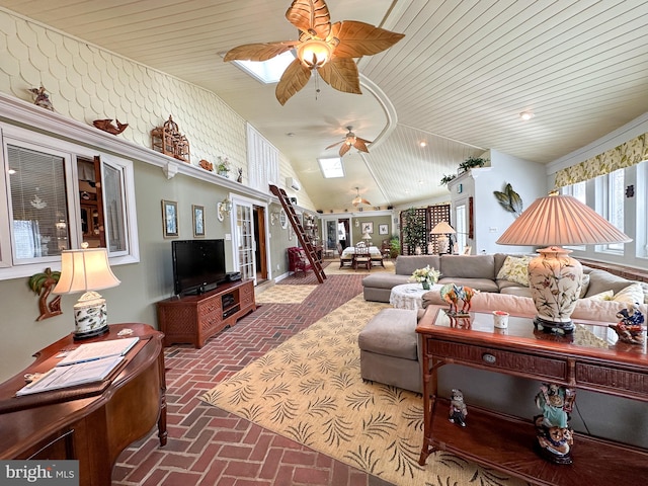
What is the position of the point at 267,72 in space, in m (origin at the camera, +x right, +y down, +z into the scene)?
(-0.93, -2.82, 4.16)

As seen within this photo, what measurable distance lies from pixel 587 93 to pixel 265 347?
16.9ft

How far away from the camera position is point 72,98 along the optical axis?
2342 millimetres

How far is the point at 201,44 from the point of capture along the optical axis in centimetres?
293

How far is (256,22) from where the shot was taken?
8.72 feet

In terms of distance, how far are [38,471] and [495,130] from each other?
6281 mm

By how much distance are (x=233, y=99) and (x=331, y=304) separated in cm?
431

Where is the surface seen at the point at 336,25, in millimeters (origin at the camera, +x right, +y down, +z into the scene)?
(97, -1668, 1929)

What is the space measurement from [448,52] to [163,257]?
447cm

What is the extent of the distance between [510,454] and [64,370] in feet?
7.35

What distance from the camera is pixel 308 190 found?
1105 cm

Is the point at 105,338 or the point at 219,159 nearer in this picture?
the point at 105,338

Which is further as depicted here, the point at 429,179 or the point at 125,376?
the point at 429,179

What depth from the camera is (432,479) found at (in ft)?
4.57

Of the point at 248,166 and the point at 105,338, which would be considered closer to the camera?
the point at 105,338

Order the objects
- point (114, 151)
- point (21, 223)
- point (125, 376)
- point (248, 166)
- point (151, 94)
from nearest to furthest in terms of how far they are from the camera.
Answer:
point (125, 376), point (21, 223), point (114, 151), point (151, 94), point (248, 166)

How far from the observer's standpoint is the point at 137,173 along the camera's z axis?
2.96 m

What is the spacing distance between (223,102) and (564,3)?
4884mm

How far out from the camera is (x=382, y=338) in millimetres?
2172

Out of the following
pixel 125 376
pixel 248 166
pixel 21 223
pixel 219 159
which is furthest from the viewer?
pixel 248 166

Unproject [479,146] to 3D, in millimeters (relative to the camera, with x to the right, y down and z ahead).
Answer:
(3327, -2070, 5375)

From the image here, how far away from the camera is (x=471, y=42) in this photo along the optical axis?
2.90 m

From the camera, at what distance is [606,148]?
3828 millimetres
